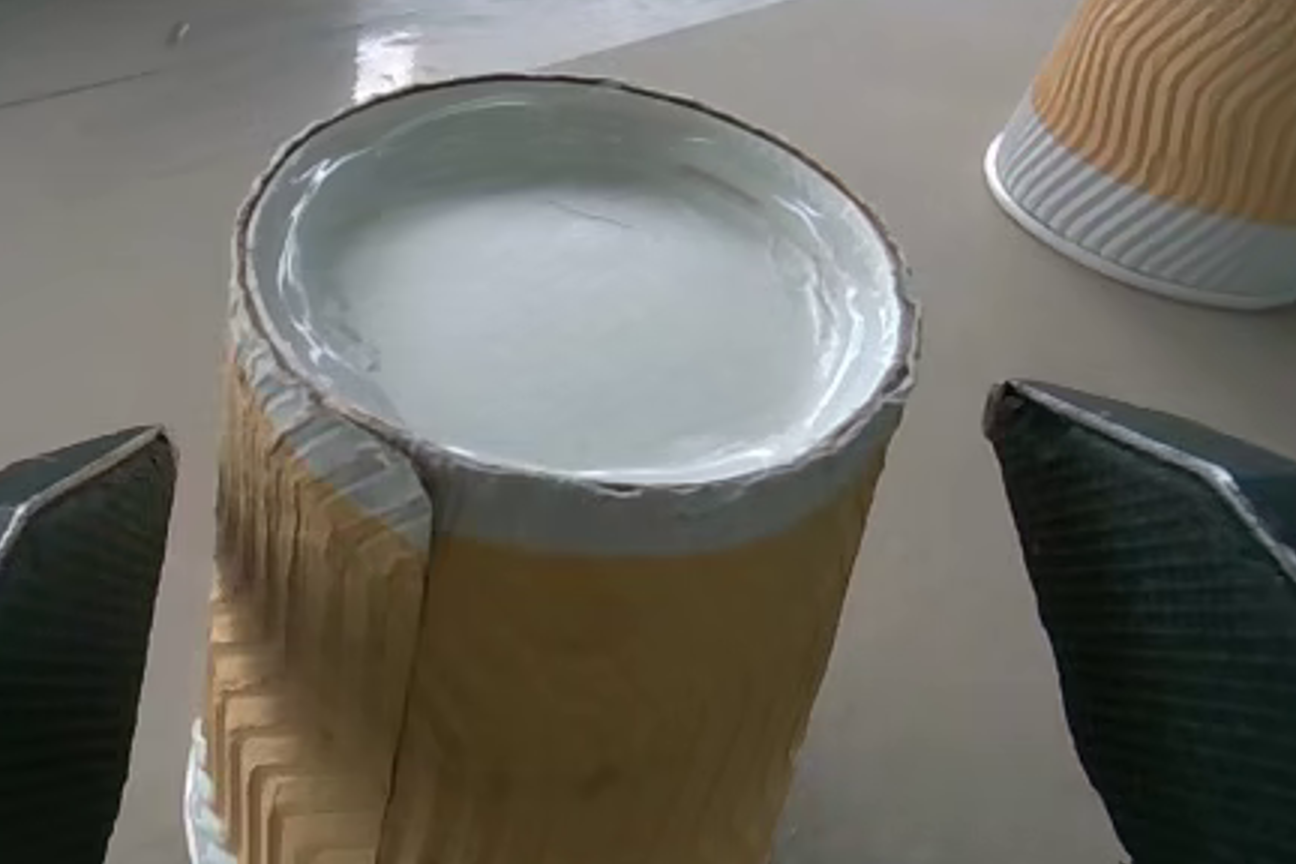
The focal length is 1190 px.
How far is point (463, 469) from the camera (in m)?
0.08
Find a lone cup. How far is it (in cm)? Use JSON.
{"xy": [550, 571], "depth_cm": 8.0}
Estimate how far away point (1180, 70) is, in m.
0.22
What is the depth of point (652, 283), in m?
0.10
